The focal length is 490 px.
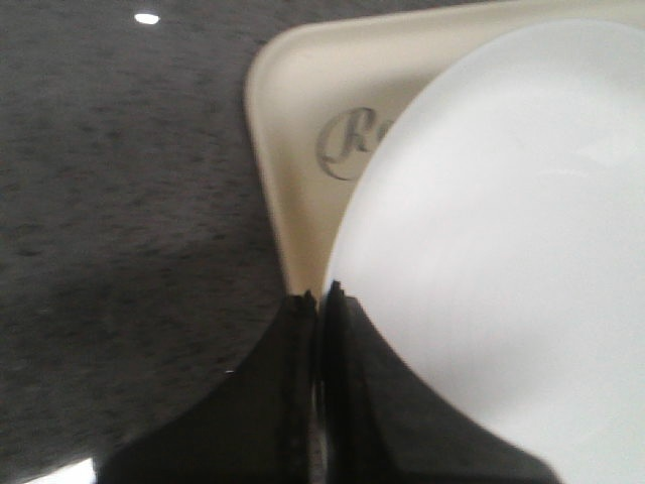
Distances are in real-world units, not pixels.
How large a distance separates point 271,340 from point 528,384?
0.12 metres

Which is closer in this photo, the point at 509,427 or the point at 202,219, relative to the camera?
the point at 509,427

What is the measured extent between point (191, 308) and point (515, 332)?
0.399 feet

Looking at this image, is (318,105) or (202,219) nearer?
(202,219)

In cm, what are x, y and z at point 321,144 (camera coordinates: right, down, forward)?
(-0.1, -3.4, 22.1)

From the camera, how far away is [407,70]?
24.2cm

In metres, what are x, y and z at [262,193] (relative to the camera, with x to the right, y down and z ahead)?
(-0.026, -0.011, 0.212)

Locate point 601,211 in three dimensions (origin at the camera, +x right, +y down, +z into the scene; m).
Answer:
(0.101, -0.003, 0.181)

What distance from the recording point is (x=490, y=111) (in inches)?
6.34

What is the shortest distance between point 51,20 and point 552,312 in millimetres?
227

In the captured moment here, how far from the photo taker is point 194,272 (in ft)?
0.65

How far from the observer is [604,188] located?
180 millimetres

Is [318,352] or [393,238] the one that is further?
[393,238]

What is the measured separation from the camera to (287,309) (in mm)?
120

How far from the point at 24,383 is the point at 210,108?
126 mm

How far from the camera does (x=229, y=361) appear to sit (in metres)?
0.20

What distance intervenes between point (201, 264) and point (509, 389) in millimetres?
125

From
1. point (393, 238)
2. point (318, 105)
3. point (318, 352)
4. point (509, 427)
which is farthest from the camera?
point (318, 105)

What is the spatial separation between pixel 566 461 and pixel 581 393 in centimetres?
2.6

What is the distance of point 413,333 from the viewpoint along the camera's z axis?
162 millimetres

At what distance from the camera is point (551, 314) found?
17.9cm

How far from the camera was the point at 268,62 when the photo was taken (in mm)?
223

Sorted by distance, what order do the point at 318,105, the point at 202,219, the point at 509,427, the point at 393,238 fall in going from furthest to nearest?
the point at 318,105, the point at 202,219, the point at 509,427, the point at 393,238
